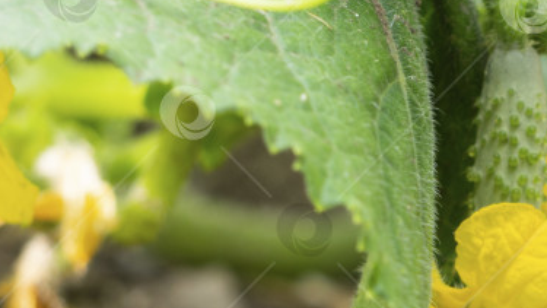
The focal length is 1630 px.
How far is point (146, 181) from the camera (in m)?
0.35
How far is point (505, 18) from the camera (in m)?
0.27
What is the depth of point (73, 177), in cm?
35.1
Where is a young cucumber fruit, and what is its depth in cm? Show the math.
Pixel: (511, 130)
Edges: (506, 200), (517, 45)
Span in the image = sqrt((517 - 506)**2 + (200 - 45)**2) = 155 px
Actual span ~ 2.5 cm
Depth = focal length * actual span / span in the image = 1630 * 2.5 / 155 = 26.3 cm
